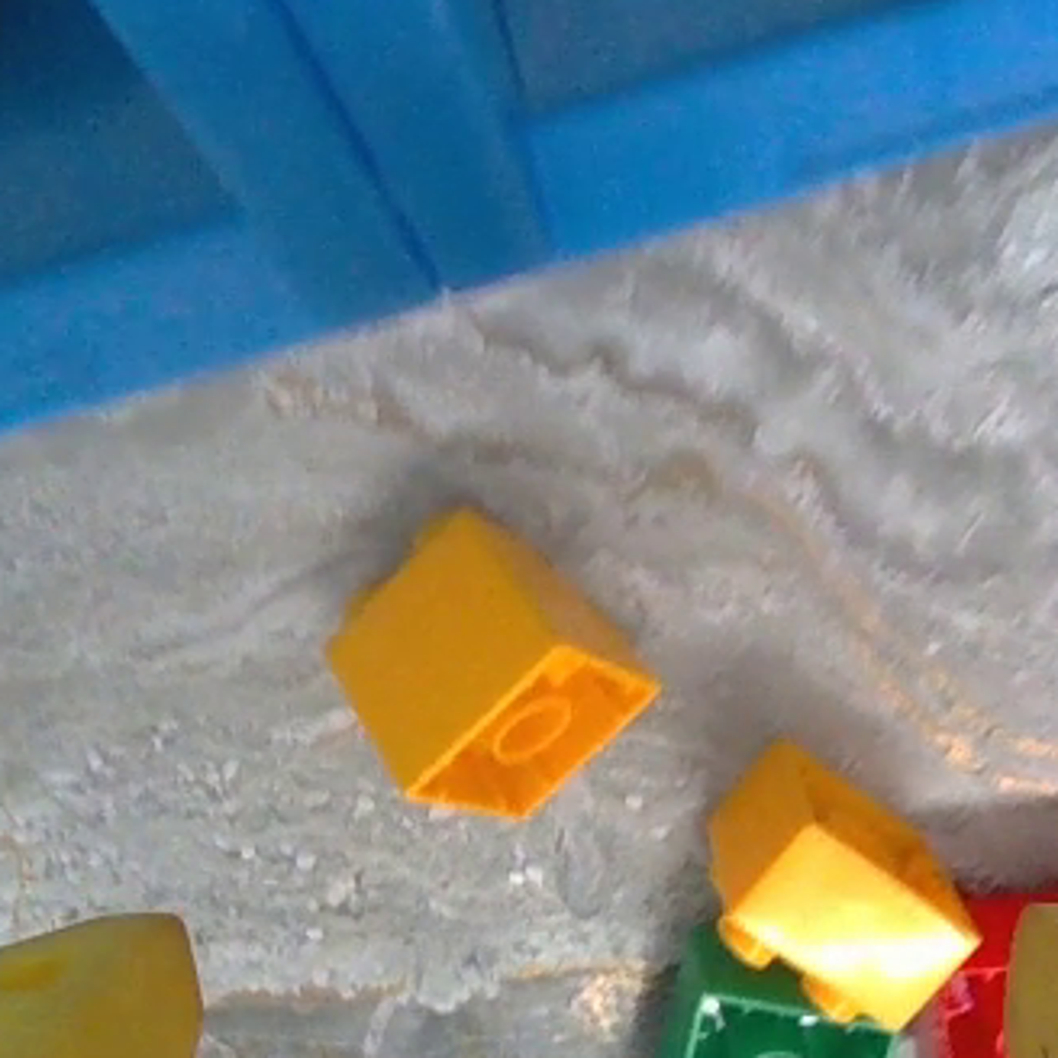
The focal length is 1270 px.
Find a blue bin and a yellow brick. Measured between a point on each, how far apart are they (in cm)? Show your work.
Blue bin: at (717, 8), depth ≈ 17.7 cm
Yellow brick: at (833, 891), depth ≈ 17.7 cm
Difference in the image plane ≈ 12.5 cm
Depth difference = 17.7 − 17.7 = 0.0 cm
Total distance = √(difference in the image plane² + depth difference²) = √(12.5² + 0.0²) = 12.5 cm
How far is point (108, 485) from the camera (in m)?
0.197
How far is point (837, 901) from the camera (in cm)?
17.8
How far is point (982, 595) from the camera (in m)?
0.200
